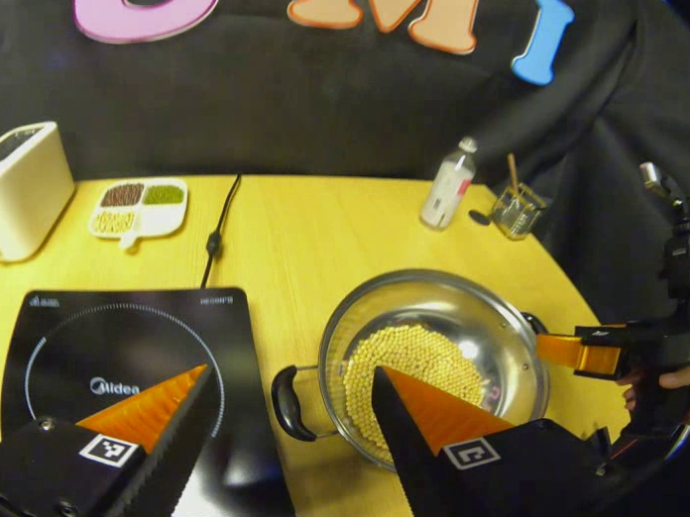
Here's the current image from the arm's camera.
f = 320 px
<question>Out of the point at <469, 343> and the point at <325, 67>, which one is the farther away?</question>
<answer>the point at <325, 67></answer>
<question>What's the distance to the point at <404, 408> from the camera position in centimeters?</question>
<answer>11.2cm</answer>
<question>Please report the distance between the lens and the point at <216, 446>. [centimeters]</question>
<answer>18.4cm</answer>
<question>Using depth, how far is the point at <469, 343> from the point at <350, 70> in centimeters?</question>
<answer>46.7cm</answer>
